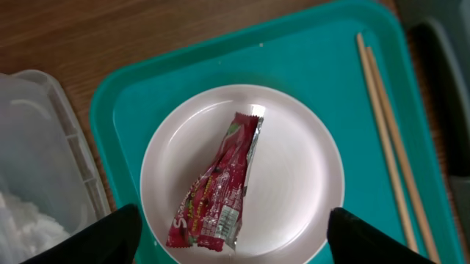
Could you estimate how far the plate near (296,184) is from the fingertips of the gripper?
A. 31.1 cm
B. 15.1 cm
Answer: B. 15.1 cm
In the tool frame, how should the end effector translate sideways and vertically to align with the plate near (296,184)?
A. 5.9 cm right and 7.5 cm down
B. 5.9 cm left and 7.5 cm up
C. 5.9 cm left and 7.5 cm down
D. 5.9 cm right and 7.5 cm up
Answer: A. 5.9 cm right and 7.5 cm down
